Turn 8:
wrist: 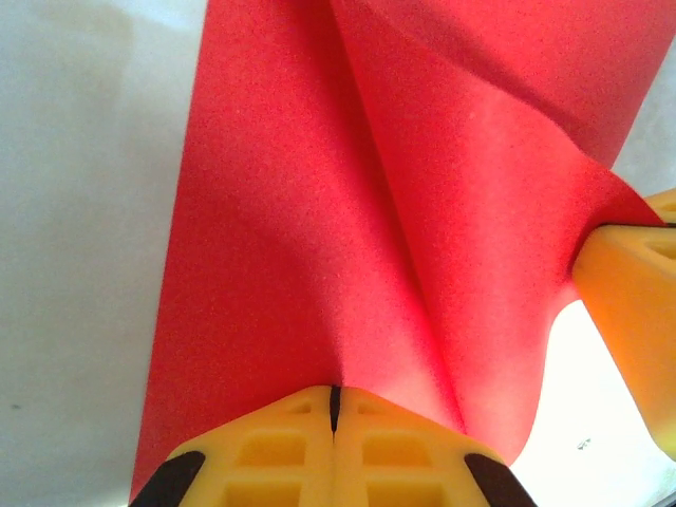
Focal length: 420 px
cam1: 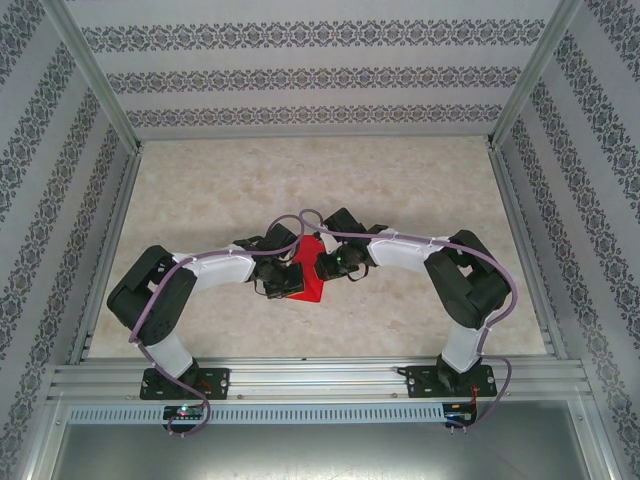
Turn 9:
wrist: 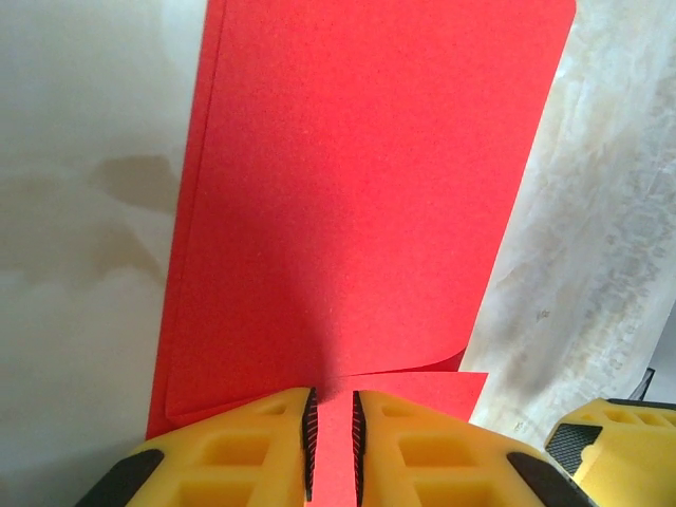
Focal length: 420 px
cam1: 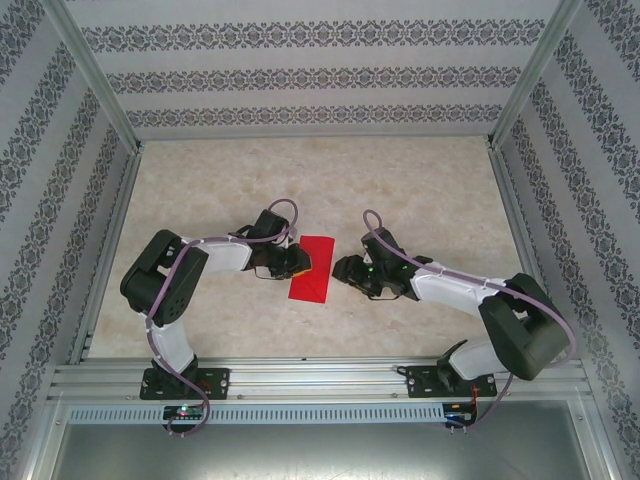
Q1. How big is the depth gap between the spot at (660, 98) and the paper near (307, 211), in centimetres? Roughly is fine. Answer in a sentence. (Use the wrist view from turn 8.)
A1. The additional distance from the camera to the spot at (660, 98), beyond the paper near (307, 211), is 3cm.

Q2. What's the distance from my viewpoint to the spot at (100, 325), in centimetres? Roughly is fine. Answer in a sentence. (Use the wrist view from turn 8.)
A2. The picture puts the spot at (100, 325) at a depth of 6cm.

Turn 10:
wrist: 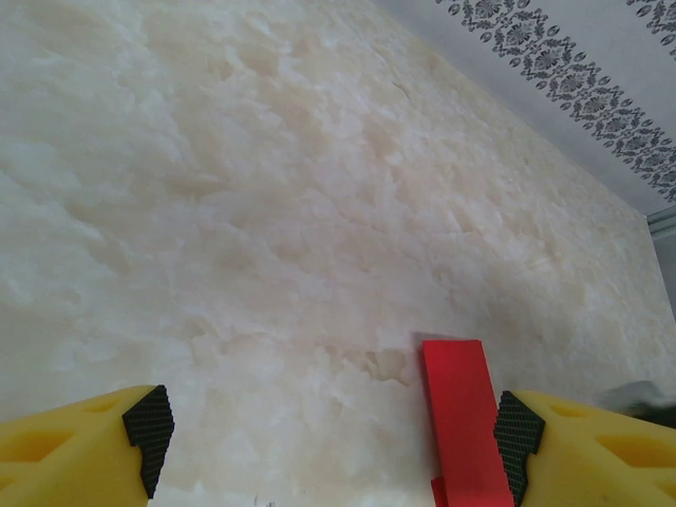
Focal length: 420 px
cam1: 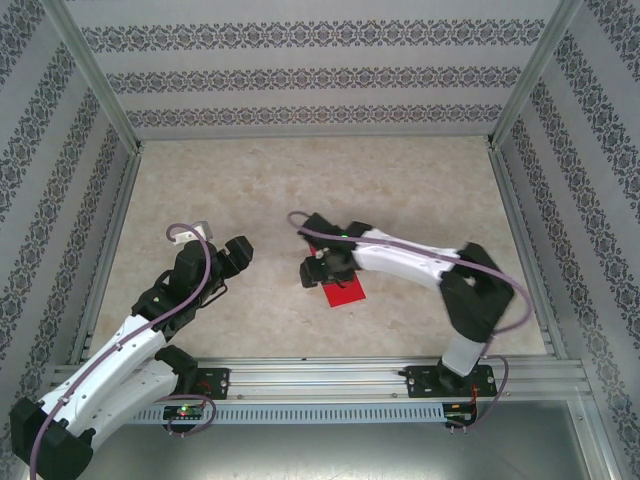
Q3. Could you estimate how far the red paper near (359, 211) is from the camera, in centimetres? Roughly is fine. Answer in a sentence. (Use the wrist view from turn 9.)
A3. The red paper near (359, 211) appears at a camera distance of 9cm.

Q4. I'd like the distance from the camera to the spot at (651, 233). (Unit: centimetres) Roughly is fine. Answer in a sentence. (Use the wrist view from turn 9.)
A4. From where the picture was taken, the spot at (651, 233) is about 28cm away.

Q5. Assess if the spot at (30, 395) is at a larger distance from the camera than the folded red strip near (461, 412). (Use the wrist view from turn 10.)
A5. Nope

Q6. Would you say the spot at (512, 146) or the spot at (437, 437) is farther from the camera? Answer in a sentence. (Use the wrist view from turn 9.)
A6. Ranking the spot at (512, 146) and the spot at (437, 437) by depth, the farther comes out as the spot at (512, 146).

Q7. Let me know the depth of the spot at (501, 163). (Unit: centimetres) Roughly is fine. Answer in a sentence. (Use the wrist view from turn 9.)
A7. The camera depth at the spot at (501, 163) is 12cm.

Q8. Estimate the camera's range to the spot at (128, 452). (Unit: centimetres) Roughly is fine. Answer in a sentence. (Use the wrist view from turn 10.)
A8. The depth of the spot at (128, 452) is 8cm.

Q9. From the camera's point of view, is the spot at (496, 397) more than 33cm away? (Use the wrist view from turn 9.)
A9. Nope

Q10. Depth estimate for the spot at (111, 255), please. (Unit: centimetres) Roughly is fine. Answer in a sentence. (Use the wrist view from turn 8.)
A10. The z-distance from the camera to the spot at (111, 255) is 6cm.

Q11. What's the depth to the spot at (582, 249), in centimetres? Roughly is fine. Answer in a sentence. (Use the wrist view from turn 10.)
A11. From where the picture was taken, the spot at (582, 249) is about 57cm away.

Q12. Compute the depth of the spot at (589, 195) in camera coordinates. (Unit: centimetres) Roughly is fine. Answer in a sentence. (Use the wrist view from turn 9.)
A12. Relative to the camera, the spot at (589, 195) sits at a depth of 18cm.

